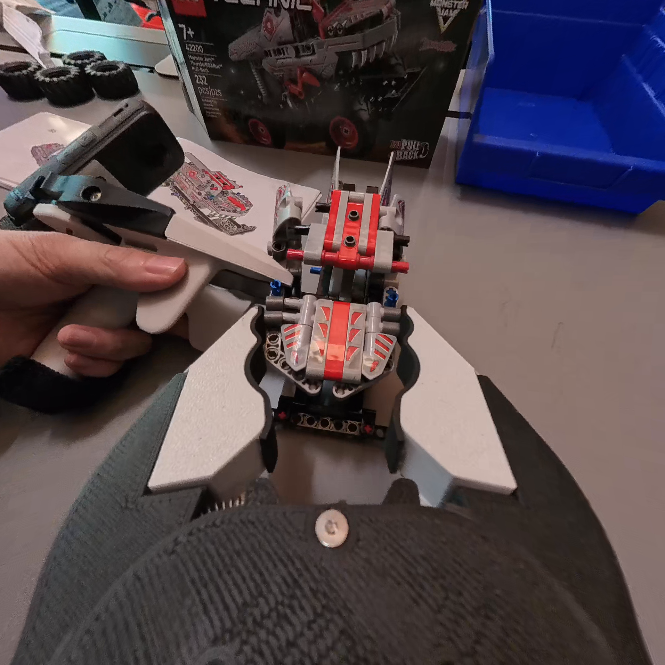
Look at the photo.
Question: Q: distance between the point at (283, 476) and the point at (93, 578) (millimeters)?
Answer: Roughly 121mm

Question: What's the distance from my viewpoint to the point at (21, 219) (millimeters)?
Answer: Roughly 167mm

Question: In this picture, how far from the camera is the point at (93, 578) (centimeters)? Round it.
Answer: Roughly 5cm

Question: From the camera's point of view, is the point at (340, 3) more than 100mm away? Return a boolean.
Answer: True

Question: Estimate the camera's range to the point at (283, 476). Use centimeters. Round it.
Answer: Roughly 16cm

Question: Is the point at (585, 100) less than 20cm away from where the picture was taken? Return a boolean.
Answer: False

